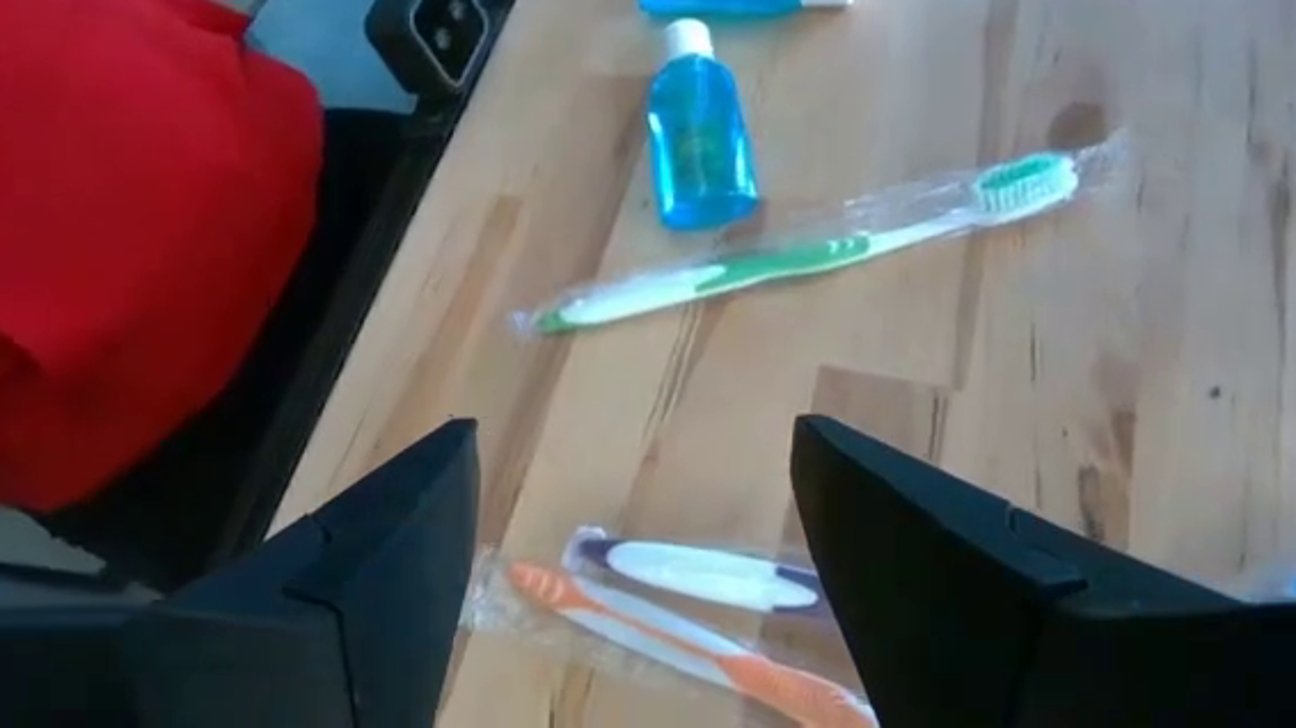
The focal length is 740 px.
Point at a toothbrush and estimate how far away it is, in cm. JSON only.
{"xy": [1029, 186], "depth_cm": 23.3}
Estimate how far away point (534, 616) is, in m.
0.23
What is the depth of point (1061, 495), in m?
0.21
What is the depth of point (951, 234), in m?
0.25
